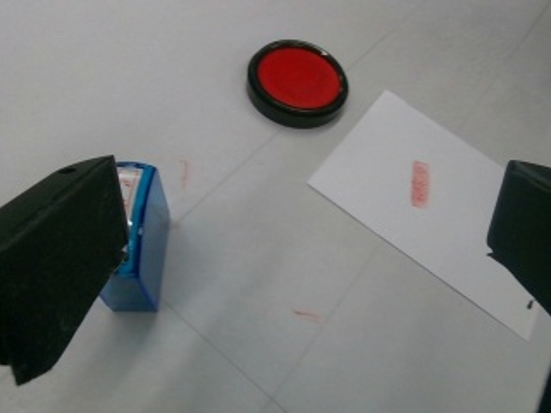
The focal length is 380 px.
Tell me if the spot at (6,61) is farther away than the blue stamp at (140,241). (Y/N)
Y

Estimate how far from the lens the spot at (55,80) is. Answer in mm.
approximately 230 mm

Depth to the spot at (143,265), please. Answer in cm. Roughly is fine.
approximately 14 cm

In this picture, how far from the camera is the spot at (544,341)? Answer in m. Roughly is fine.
approximately 0.20 m

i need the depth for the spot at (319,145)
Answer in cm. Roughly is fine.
approximately 24 cm

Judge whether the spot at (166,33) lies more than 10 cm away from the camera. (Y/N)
Y

